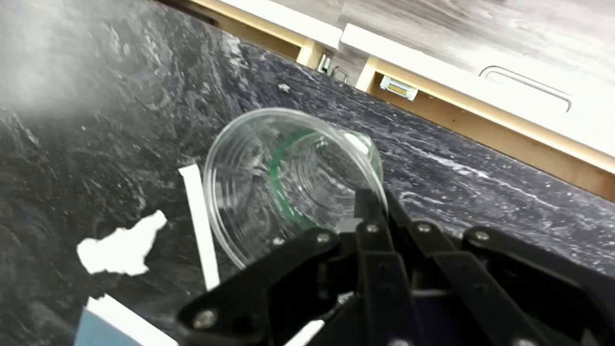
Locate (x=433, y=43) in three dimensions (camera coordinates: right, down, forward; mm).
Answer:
(391, -419, 1126)

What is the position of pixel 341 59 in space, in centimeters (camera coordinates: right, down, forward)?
(3.5, -12.9, 39.5)

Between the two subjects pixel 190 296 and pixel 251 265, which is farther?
pixel 190 296

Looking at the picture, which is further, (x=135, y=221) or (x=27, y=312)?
(x=27, y=312)

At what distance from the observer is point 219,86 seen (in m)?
0.365

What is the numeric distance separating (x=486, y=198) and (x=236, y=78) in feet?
0.865

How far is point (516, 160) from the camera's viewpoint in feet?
0.986

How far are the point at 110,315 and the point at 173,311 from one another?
99 mm

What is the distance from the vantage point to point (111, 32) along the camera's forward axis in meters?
0.389

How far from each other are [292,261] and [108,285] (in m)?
0.439

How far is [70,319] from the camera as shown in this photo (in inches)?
18.76

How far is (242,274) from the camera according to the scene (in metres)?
0.101

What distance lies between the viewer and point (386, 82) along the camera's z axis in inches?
15.42

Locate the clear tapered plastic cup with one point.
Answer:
[293, 180]

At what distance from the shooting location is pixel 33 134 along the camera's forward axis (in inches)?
17.21

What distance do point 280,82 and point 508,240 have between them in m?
0.272

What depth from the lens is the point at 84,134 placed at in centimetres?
42.1

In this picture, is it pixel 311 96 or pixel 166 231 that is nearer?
pixel 311 96
